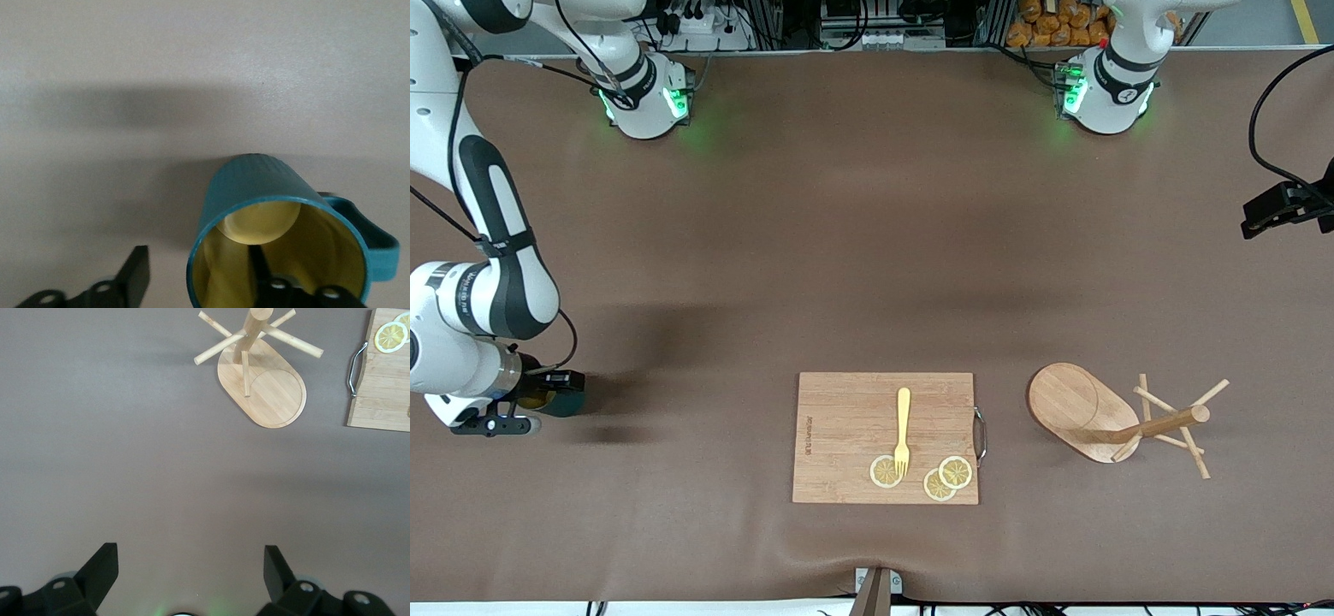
Less than 400 millimetres between the lens and the surface at (123, 199)? (Y/N)
Y.

I need the actual distance from the surface at (123, 199) to the cup located at (274, 226), not the on-screen one.
117 millimetres.

Quick one: depth of the cup located at (274, 226)?
212 millimetres.

